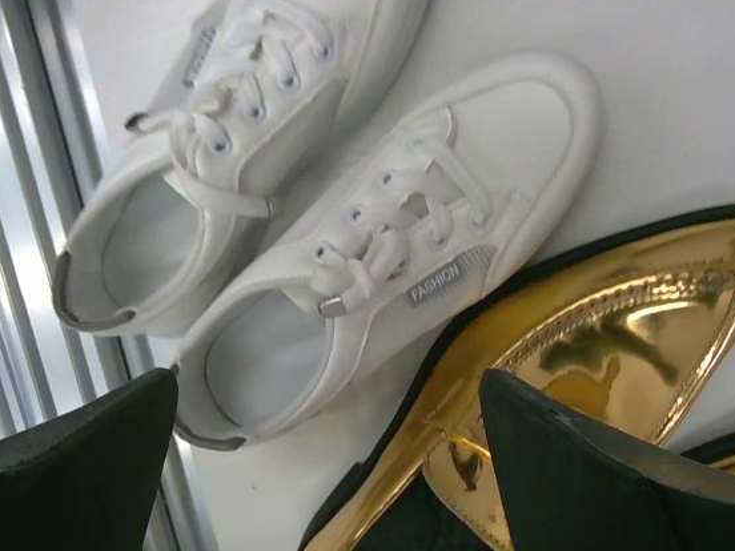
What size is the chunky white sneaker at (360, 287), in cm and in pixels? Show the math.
True size ~ 22.6 cm
Endpoints: (196, 443), (588, 73)
Apparent size = sqrt((588 - 196)**2 + (443 - 73)**2) = 539 px
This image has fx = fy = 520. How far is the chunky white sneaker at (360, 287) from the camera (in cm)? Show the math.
Distance = focal length * true size / apparent size = 520 * 22.6 / 539 = 21.8 cm
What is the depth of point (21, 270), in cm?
31.2
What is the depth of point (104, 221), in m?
0.229
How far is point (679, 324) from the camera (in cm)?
21.6
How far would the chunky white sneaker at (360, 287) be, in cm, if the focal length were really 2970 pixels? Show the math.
Distance = focal length * true size / apparent size = 2970 * 22.6 / 539 = 124.5 cm
